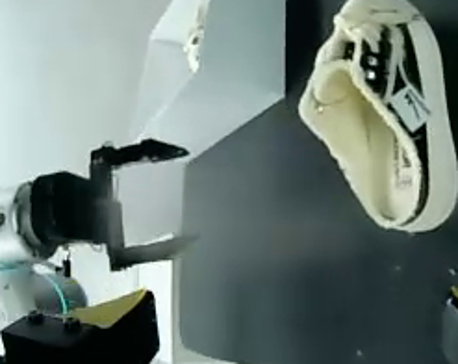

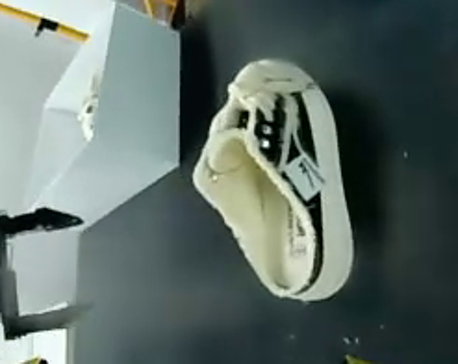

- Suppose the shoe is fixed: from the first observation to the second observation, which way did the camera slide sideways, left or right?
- Right.
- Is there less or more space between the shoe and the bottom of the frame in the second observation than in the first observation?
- Less.
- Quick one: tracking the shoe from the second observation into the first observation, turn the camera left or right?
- Right.
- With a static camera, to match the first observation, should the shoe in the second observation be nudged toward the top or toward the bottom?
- Toward the top.
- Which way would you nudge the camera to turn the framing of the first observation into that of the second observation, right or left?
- Right.
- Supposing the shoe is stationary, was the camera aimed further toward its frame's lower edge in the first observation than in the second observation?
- Yes.
